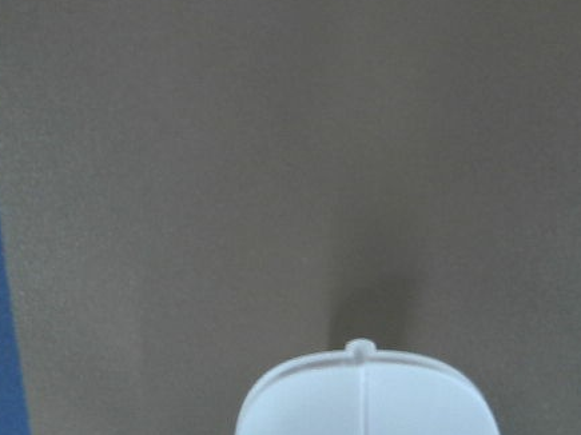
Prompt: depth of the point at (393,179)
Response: 5.6 inches.

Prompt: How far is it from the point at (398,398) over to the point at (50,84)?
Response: 4.0 inches.

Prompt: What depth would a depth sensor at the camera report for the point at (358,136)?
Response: 5.5 inches.

